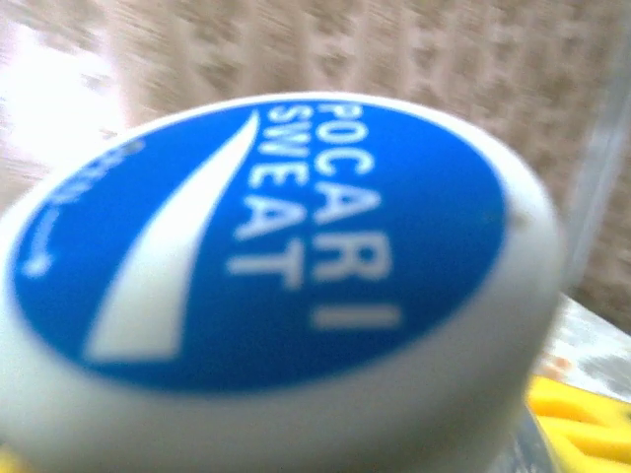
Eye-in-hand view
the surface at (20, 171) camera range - 39.6 cm.
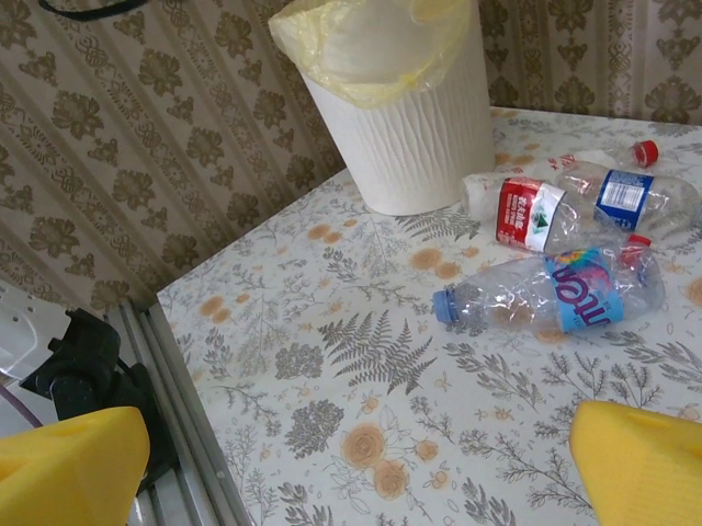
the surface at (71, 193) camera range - 66.9 cm.
